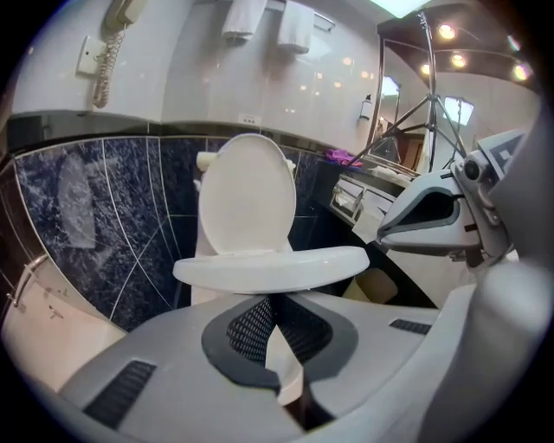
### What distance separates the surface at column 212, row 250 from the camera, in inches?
approx. 19.2 inches

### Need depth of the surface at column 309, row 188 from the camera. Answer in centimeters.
approx. 76.3 centimeters

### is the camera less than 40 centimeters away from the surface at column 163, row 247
no

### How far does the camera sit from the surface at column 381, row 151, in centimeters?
approx. 68.3 centimeters

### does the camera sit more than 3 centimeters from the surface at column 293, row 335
yes

